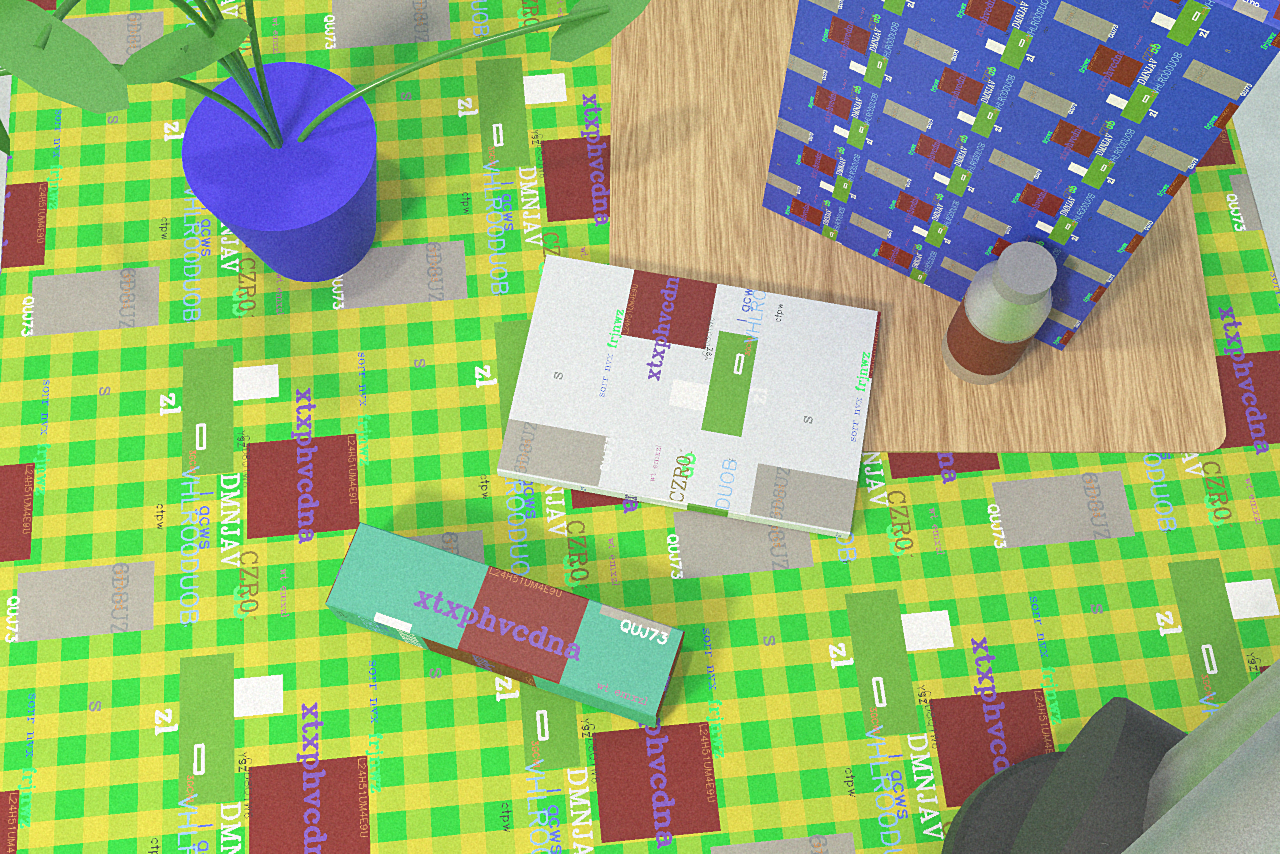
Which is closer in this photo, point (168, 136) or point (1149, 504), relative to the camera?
point (1149, 504)

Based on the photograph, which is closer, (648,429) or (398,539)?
(398,539)

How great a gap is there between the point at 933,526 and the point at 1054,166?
0.708ft

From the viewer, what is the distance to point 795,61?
721mm

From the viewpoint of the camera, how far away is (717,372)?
817 millimetres

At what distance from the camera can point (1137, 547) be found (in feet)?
2.616

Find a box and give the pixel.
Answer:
(506, 624)

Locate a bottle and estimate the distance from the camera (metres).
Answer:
(1000, 314), 0.750 metres

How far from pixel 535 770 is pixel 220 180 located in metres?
0.355

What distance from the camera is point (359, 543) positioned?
2.477 feet

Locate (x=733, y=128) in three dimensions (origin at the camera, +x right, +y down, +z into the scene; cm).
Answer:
(5.8, -18.4, 88.4)

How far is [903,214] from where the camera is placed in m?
0.793

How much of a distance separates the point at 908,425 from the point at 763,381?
3.42 inches

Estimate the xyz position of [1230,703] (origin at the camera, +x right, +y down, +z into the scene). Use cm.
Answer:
(21.1, 9.9, 51.2)

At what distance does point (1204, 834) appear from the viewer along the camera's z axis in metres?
0.273

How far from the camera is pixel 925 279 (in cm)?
84.2

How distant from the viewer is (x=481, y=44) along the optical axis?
2.420ft

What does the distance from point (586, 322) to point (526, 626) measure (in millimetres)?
187

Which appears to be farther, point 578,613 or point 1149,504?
point 1149,504
